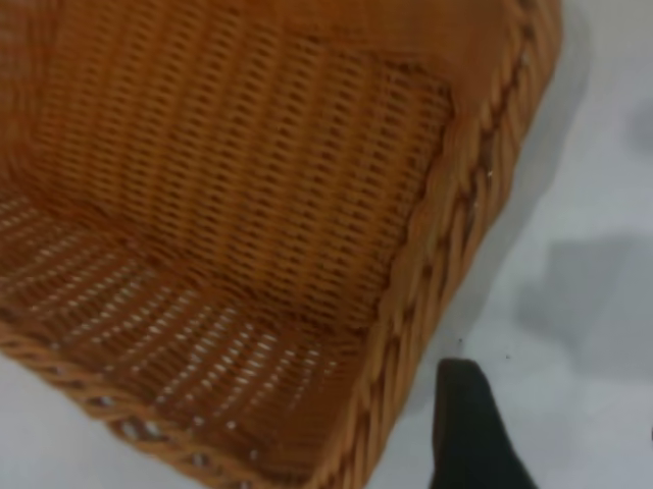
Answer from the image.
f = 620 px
Looking at this photo, is point (502, 241) or point (109, 189) farther from where the picture was taken?
a: point (502, 241)
b: point (109, 189)
b
Looking at this photo, is point (613, 70) or the basket at (235, 224) farther from where the picture was taken?
a: the basket at (235, 224)
b: point (613, 70)
a
Looking at this photo, is point (212, 145) or point (636, 28) farther from where the picture was taken?
a: point (212, 145)
b: point (636, 28)
a
dist point (109, 189) to the basket at (235, 224)?
a: 0.077m
b: 0.009m
c: 0.018m
d: 0.037m
a
How far does the camera sit from point (215, 92)?
a: 0.611m
b: 1.266m
c: 0.295m
c
distance point (502, 241) and point (215, 92)
a: 0.149m
b: 0.262m
a
